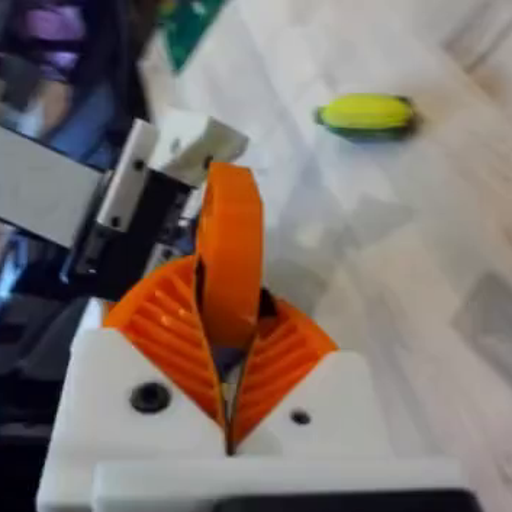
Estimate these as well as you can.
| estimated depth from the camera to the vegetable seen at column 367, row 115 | 40.5 cm |
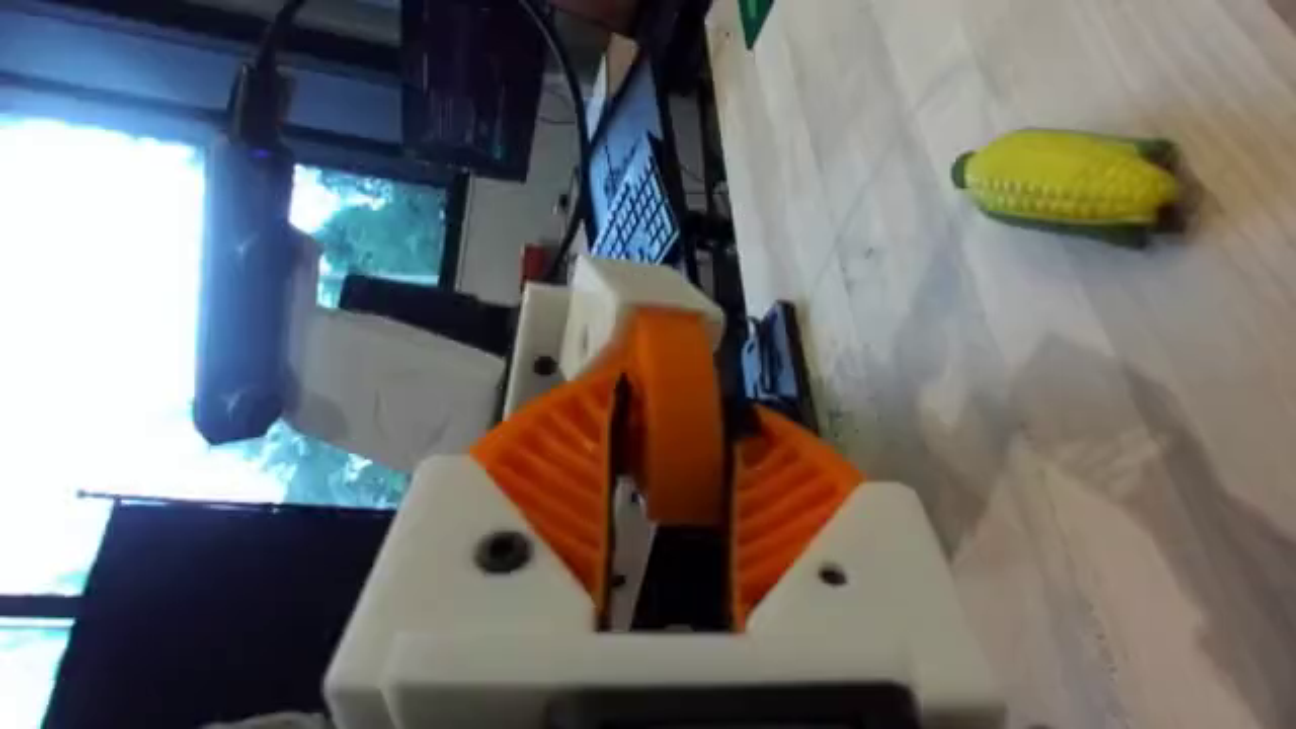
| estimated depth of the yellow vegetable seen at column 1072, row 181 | 24.3 cm |
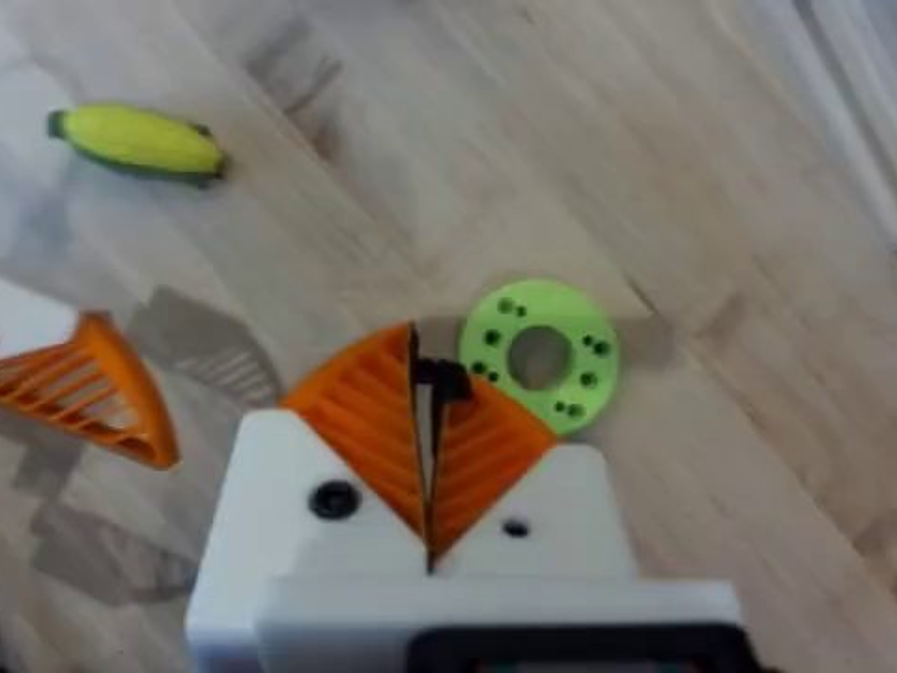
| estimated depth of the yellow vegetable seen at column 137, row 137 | 36.8 cm |
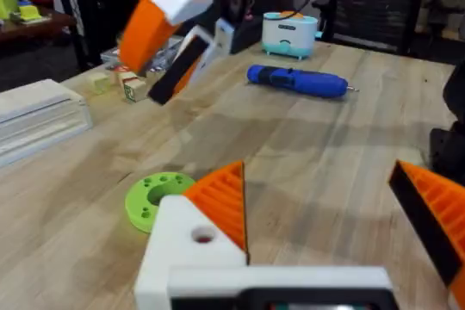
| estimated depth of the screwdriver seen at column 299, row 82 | 62.5 cm |
